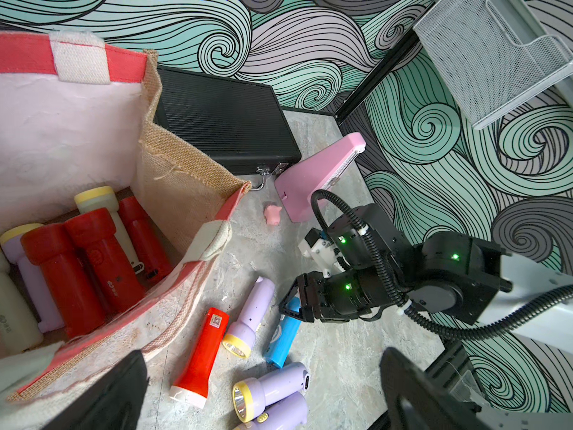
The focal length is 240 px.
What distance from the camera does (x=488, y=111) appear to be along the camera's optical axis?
52.8 centimetres

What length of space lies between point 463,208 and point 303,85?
527 mm

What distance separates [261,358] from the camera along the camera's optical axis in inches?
15.51

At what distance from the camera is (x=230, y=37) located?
506 mm

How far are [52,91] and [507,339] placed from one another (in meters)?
0.922

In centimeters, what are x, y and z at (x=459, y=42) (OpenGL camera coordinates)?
(36.3, 34.3, -56.0)

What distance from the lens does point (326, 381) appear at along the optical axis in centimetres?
43.8

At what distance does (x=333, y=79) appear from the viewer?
74.1cm

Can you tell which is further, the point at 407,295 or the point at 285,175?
the point at 285,175

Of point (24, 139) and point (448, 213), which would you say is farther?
point (448, 213)

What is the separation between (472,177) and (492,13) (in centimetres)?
31.2

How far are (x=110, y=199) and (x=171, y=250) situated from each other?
0.110 meters

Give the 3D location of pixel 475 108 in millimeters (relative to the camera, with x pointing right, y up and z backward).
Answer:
(383, 203, -540)

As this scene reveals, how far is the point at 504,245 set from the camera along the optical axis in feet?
2.036

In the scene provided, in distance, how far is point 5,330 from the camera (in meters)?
0.218

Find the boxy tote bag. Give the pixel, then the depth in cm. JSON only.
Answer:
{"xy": [180, 179], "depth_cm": 22.8}

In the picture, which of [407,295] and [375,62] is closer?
[407,295]

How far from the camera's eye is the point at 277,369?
39.8cm
